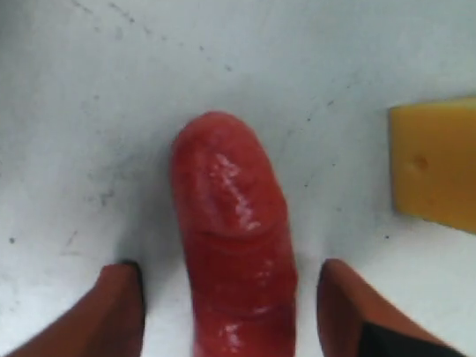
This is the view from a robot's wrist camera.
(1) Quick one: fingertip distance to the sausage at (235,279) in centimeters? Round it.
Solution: It's 2 cm.
